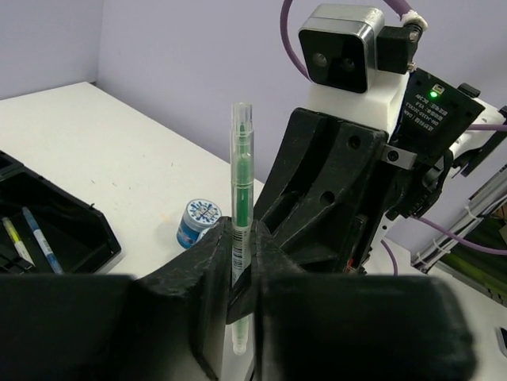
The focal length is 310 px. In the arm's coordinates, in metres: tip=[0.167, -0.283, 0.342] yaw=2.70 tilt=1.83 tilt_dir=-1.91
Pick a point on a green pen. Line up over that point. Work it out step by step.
Green pen: at (242, 131)
Where the gripper would land: (240, 228)
Error right in the image ~ -0.017 m
Error up in the image ~ 0.001 m
Image right, in the arm's axes = (cos(yaw), sin(yaw)) = (cos(2.70), sin(2.70)) = (-0.904, 0.427)
Image up, in the arm's axes = (-sin(yaw), cos(yaw)) = (-0.427, -0.904)
Move = error right * image right + error up * image up = -0.017 * (-0.904, 0.427) + 0.001 * (-0.427, -0.904) = (0.015, -0.008) m
Target = tip + move = (0.167, -0.283) + (0.015, -0.008) = (0.182, -0.291) m
Length of the move = sqrt(0.015**2 + (-0.008)**2) = 0.017 m
Lined up before the move (within 0.02 m)? 0.017 < 0.02, so yes
